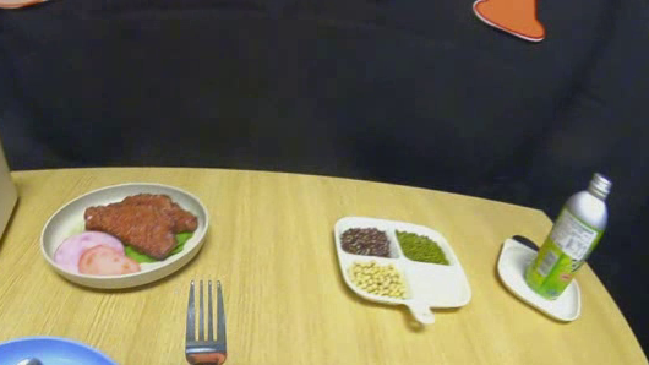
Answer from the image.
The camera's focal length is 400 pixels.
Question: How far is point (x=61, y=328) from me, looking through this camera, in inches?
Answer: 11.2 inches.

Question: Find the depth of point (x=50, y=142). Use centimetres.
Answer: 68.9 centimetres.

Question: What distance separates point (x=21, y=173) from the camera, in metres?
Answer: 0.586 metres.

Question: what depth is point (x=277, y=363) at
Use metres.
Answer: 0.299 metres.

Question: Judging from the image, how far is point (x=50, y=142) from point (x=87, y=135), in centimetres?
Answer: 9.5 centimetres.

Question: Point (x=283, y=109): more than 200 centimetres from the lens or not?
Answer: No.

